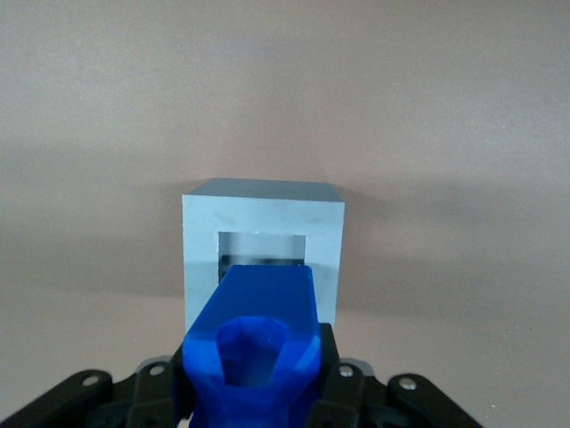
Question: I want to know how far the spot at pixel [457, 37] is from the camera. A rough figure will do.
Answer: 10 in

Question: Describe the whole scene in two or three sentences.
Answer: A pale blue-grey, box-shaped object with a rectangular opening in its front sits on a plain beige-grey surface. A bright blue gripper part with black linkages reaches in from the bottom of the view, overlapping the front of the box. Soft shadows fall on the surface on both sides of the box.

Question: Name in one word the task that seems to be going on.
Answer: Grasping

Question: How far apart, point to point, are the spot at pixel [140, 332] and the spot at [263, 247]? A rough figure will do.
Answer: 6 in

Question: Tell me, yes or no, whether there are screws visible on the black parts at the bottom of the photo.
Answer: Yes, several screws are visible.

